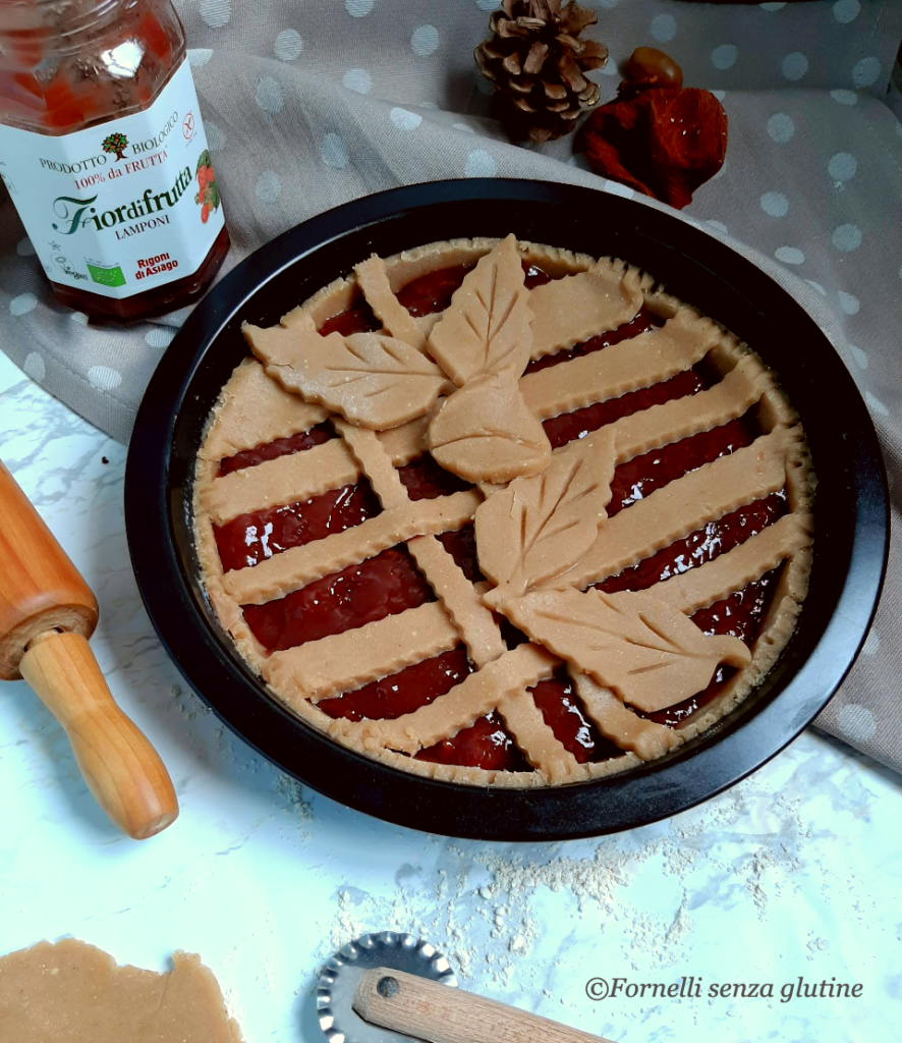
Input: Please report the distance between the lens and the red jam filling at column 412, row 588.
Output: about 22.1 in
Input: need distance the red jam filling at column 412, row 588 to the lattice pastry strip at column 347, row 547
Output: about 1.1 in
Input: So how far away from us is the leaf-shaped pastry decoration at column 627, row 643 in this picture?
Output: about 21.1 in
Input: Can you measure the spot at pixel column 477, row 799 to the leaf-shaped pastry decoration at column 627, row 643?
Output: about 3.0 in
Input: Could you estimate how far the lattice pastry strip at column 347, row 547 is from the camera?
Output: about 22.1 in
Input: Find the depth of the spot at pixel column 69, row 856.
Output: about 21.5 in
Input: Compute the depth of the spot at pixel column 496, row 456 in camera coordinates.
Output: about 22.1 in
